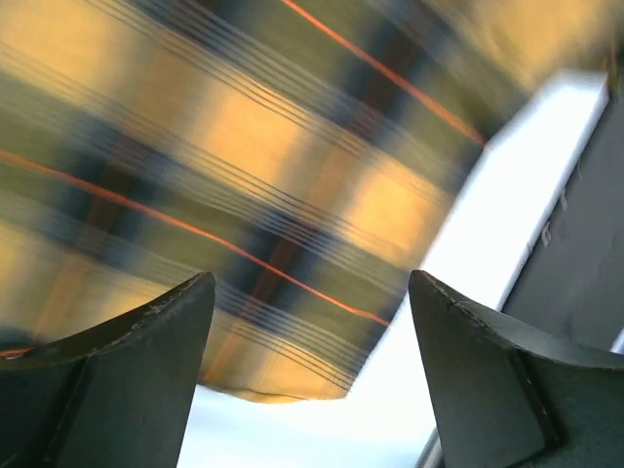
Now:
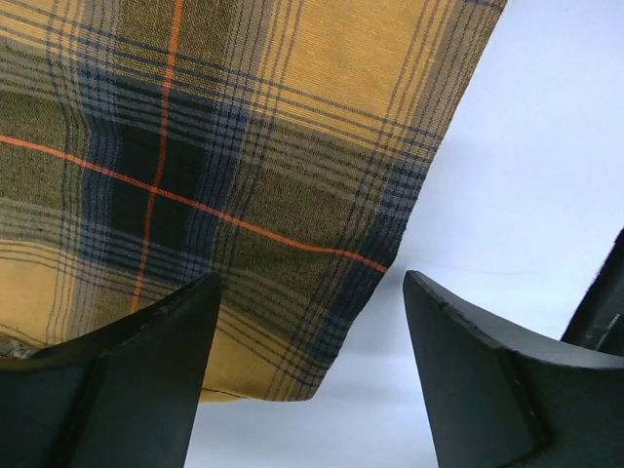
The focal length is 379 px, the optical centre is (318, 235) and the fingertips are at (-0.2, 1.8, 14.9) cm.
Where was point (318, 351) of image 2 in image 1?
[351, 370]
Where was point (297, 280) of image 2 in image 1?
[336, 328]
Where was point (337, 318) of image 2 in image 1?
[363, 351]
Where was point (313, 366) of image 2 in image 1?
[348, 378]
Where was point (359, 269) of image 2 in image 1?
[377, 325]
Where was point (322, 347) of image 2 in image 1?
[354, 367]
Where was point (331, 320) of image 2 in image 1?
[359, 352]
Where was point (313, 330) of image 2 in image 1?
[348, 358]
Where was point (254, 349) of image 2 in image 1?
[314, 370]
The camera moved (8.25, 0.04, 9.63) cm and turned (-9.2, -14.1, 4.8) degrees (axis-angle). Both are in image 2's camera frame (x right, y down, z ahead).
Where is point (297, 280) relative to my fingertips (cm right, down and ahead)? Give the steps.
In image 1: (336, 328)
Lens distortion: small
Without the rotation = (336, 328) rotated by (9.2, 14.1, -4.8) degrees = (436, 262)
Shift in x = 436 − 297 = 139 px
Pixels from centre = 436 − 318 = 118 px
Depth = (focal length × move right − pixels from centre × move ahead) / shift = (379 × 8.25 − 118 × 9.63) / 139 = (3126.75 − 1136.34) / 139 = 1990.41 / 139 = 14.3 cm
Right of the camera = (x − centre x) × depth / focal length = (297 − 318) × 14.3 / 379 = -0.8 cm
Down from the camera = (y − centre y) × depth / focal length = (280 − 235) × 14.3 / 379 = 1.7 cm
From the fingertips = (right, down, depth) − fingertips = (-0.8, 1.7, 14.3) − (-0.2, 1.8, 14.9) = (-0.6, -0.1, -0.6) cm
Between the fingers? yes
